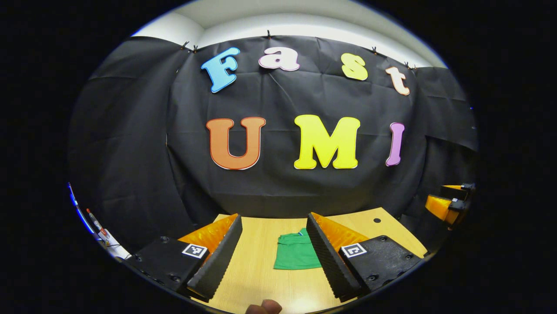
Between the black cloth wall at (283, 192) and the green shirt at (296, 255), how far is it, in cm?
My estimate is 36.4 cm.

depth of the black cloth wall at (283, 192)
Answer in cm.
About 69.5 cm.

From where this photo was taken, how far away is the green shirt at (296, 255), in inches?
It's about 17.5 in away.

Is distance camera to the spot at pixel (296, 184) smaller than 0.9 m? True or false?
True.

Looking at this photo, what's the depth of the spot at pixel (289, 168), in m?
Somewhere near 0.663 m.

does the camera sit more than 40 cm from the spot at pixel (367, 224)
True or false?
True.

